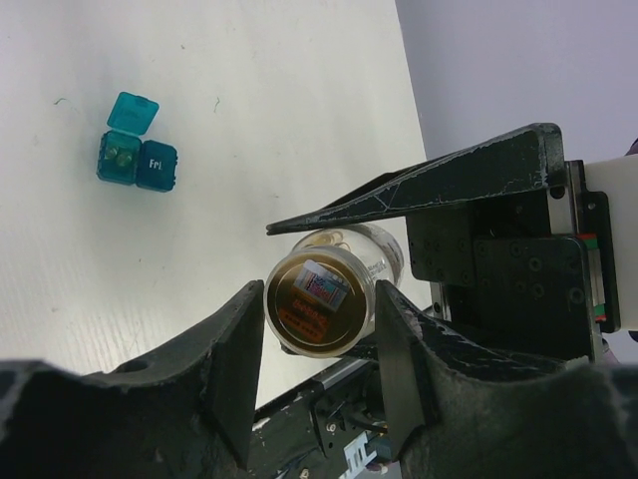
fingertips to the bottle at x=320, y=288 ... 0.014 meters
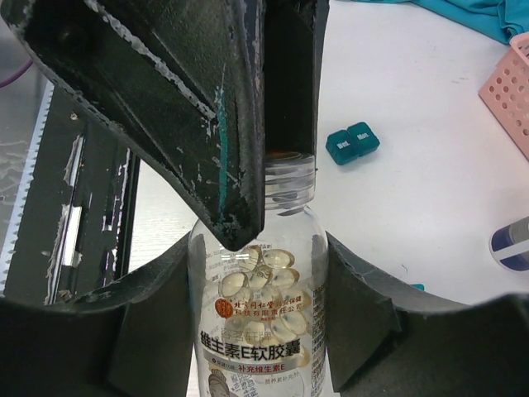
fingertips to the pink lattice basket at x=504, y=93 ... 0.441 meters
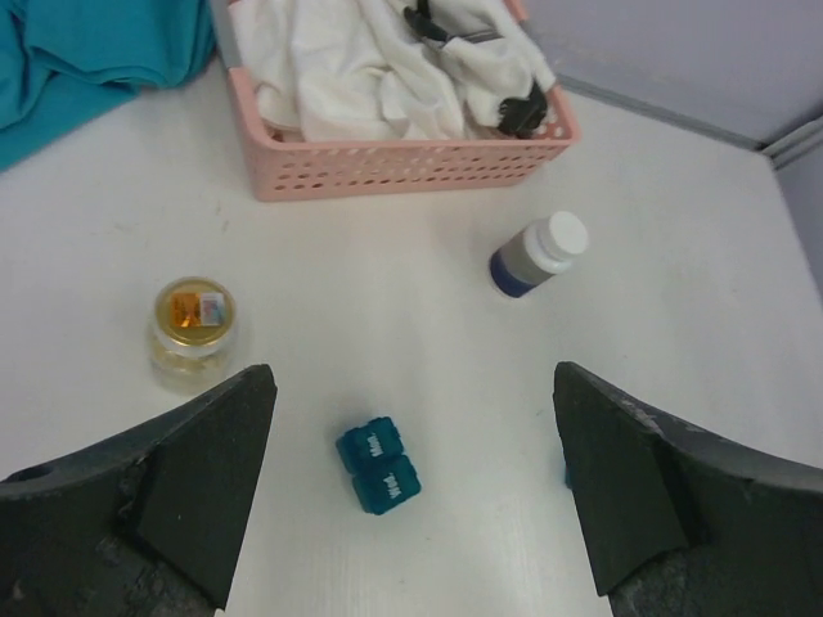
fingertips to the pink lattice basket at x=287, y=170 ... 0.255 meters
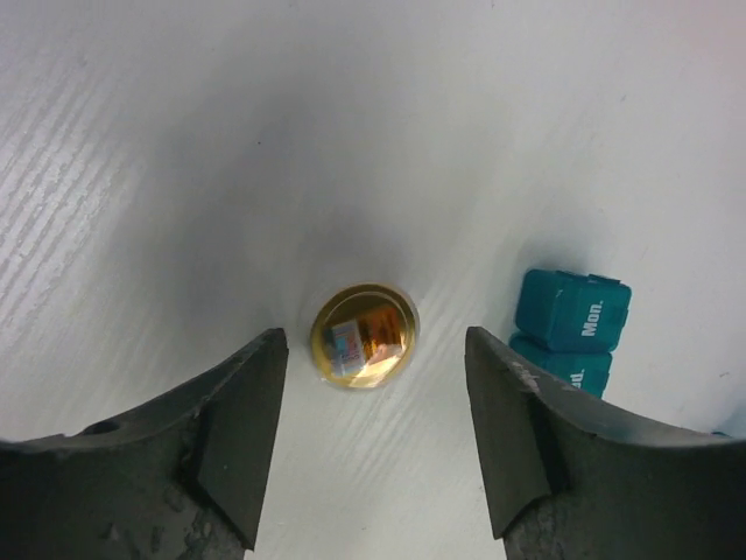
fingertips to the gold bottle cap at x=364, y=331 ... 0.004 meters
